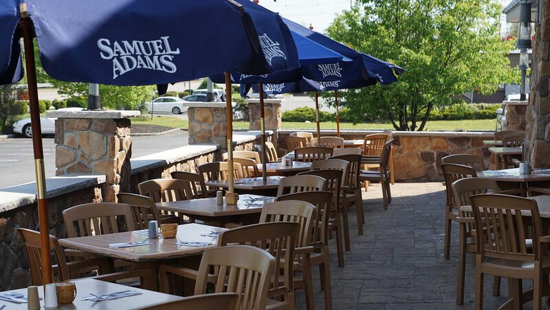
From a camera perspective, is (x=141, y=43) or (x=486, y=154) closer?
(x=141, y=43)

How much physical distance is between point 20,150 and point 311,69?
17.8 meters

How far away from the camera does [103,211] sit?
548 cm

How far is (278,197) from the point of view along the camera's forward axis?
5.78m

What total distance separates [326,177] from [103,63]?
4.41m

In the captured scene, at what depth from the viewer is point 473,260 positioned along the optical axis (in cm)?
763

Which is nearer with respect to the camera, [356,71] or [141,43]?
[141,43]

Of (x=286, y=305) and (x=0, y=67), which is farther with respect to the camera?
(x=286, y=305)

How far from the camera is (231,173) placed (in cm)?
674

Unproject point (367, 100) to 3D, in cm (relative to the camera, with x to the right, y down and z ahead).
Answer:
(198, -115, 1652)

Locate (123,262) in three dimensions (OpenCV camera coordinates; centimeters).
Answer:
(-107, 76, 544)

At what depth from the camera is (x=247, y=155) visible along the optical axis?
388 inches

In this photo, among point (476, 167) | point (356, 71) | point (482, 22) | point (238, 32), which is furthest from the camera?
point (482, 22)

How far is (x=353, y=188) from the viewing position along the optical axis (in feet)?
30.9

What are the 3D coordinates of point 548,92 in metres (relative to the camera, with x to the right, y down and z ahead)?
(3.23, -0.73, 9.13)

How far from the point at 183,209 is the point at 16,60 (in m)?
2.90

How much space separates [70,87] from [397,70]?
19.7 meters

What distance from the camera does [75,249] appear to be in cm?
505

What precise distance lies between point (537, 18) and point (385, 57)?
6.58 m

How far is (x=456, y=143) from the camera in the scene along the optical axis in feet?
46.0

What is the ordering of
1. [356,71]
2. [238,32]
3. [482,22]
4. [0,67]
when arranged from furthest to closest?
[482,22] > [356,71] > [238,32] > [0,67]

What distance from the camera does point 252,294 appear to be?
3.54 m

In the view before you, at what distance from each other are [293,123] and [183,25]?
2761 centimetres
